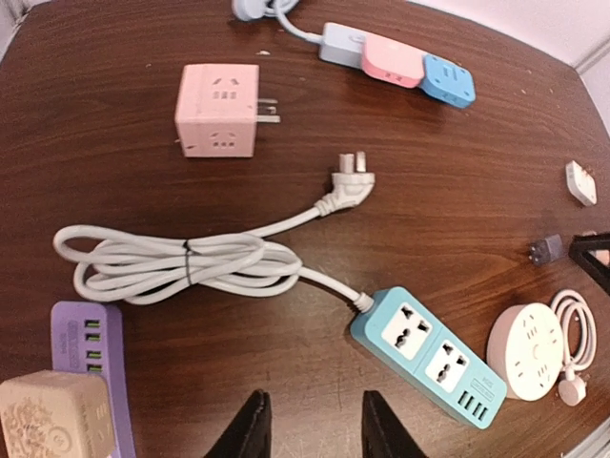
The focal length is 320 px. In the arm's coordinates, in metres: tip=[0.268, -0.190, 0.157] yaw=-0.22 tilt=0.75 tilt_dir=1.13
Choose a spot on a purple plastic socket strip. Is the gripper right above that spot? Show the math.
Purple plastic socket strip: at (86, 328)
Where the gripper would land: (276, 364)
Error right in the image ≈ -0.140 m
Error up in the image ≈ 0.015 m
Image right, in the arm's axes = (cos(yaw), sin(yaw)) = (cos(-0.22), sin(-0.22)) = (0.976, -0.218)
Image up, in the arm's axes = (-sin(yaw), cos(yaw)) = (0.218, 0.976)
Move = error right × image right + error up × image up = -0.140 × (0.976, -0.218) + 0.015 × (0.218, 0.976) = (-0.133, 0.045) m
New position = tip + move = (0.268, -0.190) + (-0.133, 0.045) = (0.135, -0.145) m
Distance to move = √((-0.133)² + 0.045²) = 0.140 m
Lined up (within 0.02 m)? 0.140 ≥ 0.02, so no
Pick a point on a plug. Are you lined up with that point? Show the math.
Plug: at (219, 109)
Where the gripper would land: (276, 364)
Error right in the image ≈ -0.056 m
Error up in the image ≈ 0.175 m
Image right, in the arm's axes = (cos(yaw), sin(yaw)) = (cos(-0.22), sin(-0.22)) = (0.976, -0.218)
Image up, in the arm's axes = (-sin(yaw), cos(yaw)) = (0.218, 0.976)
Move = error right × image right + error up × image up = -0.056 × (0.976, -0.218) + 0.175 × (0.218, 0.976) = (-0.017, 0.183) m
New position = tip + move = (0.268, -0.190) + (-0.017, 0.183) = (0.251, -0.007) m
Distance to move = √((-0.017)² + 0.183²) = 0.184 m
Lined up (within 0.02 m)? 0.184 ≥ 0.02, so no
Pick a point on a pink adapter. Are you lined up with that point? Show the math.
Pink adapter: at (391, 61)
Where the gripper would land: (276, 364)
Error right in the image ≈ 0.098 m
Error up in the image ≈ 0.282 m
Image right, in the arm's axes = (cos(yaw), sin(yaw)) = (cos(-0.22), sin(-0.22)) = (0.976, -0.218)
Image up, in the arm's axes = (-sin(yaw), cos(yaw)) = (0.218, 0.976)
Move = error right × image right + error up × image up = 0.098 × (0.976, -0.218) + 0.282 × (0.218, 0.976) = (0.157, 0.254) m
New position = tip + move = (0.268, -0.190) + (0.157, 0.254) = (0.425, 0.064) m
Distance to move = √(0.157² + 0.254²) = 0.299 m
Lined up (within 0.02 m)? 0.299 ≥ 0.02, so no
